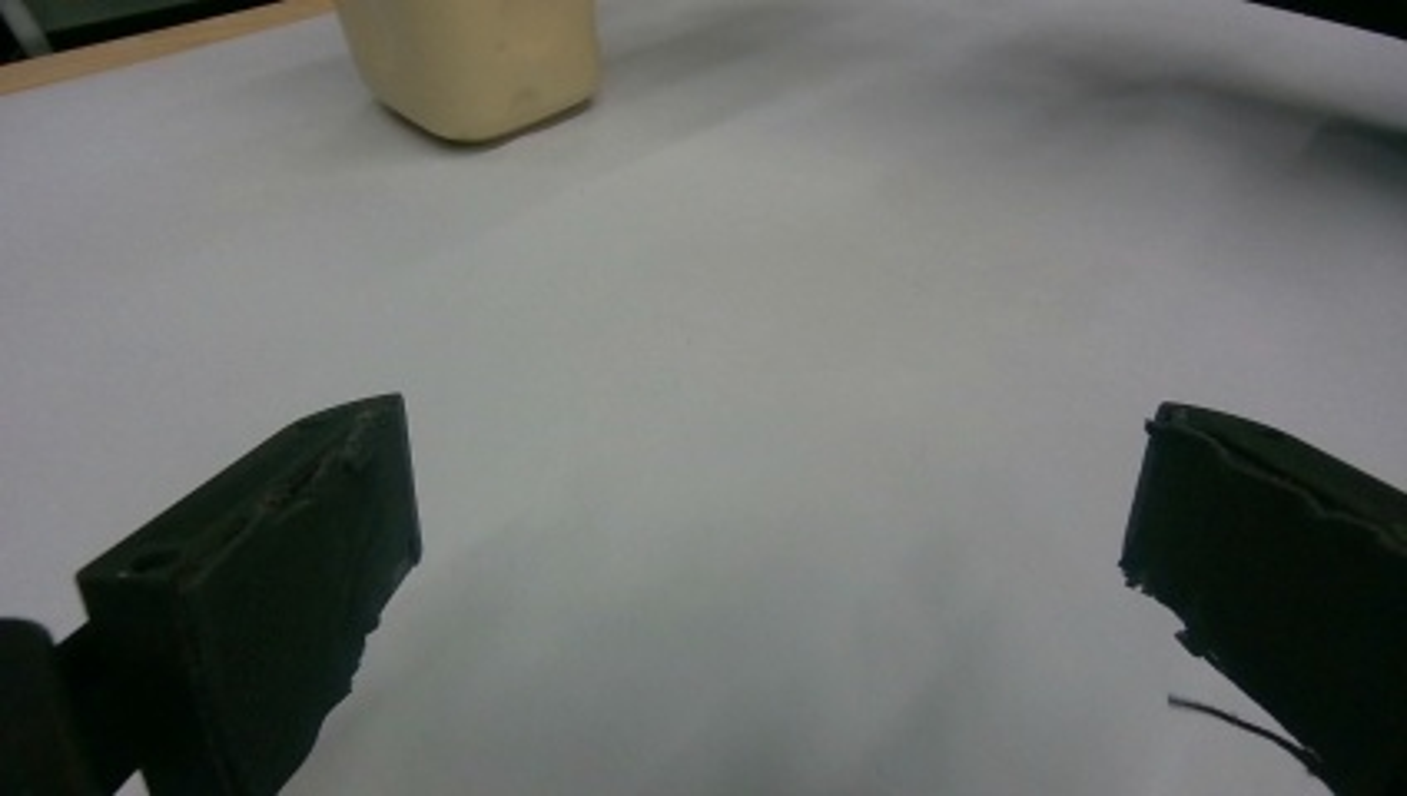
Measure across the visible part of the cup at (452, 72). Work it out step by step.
True size ≈ 9.6 cm
Endpoints: (360, 72), (598, 72)
Size in pixels = 598 − 360 = 238 px
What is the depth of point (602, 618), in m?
0.154
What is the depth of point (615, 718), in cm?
14.0
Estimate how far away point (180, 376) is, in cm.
19.7
